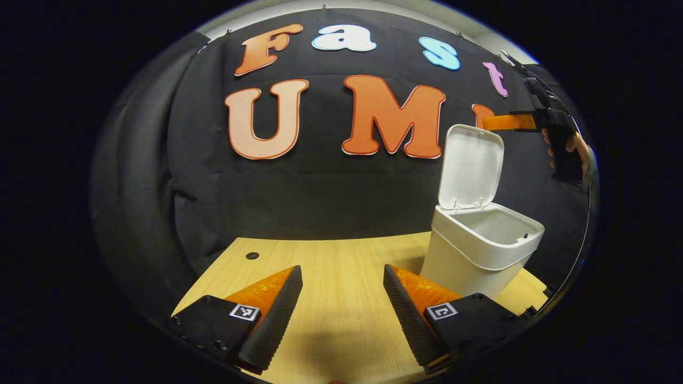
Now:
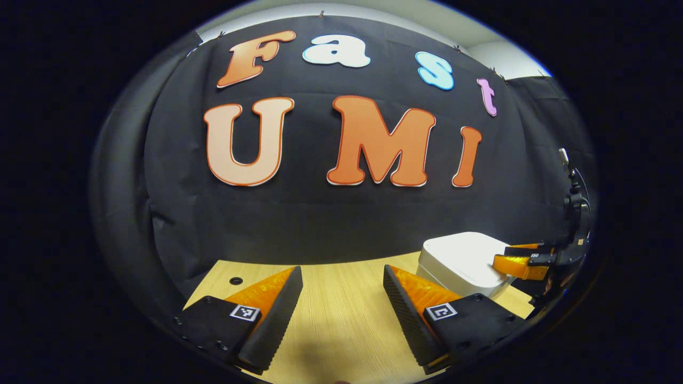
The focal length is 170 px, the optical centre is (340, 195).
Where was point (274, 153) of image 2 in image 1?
[292, 127]
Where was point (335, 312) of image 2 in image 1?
[350, 284]
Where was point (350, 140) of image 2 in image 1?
[363, 113]
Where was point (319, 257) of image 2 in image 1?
[337, 231]
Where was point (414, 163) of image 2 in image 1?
[427, 135]
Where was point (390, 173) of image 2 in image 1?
[403, 144]
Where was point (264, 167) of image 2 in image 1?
[283, 140]
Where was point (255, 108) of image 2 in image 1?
[272, 89]
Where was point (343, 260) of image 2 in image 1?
[361, 234]
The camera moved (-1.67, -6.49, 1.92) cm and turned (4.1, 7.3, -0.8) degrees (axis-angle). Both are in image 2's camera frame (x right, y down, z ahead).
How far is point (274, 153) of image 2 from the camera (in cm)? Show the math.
Same point in image 1: (292, 127)
Lens distortion: too large to triangulate
Depth ≈ 43.5 cm
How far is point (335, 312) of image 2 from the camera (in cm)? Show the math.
Same point in image 1: (350, 284)
Lens distortion: too large to triangulate
Depth ≈ 37.9 cm
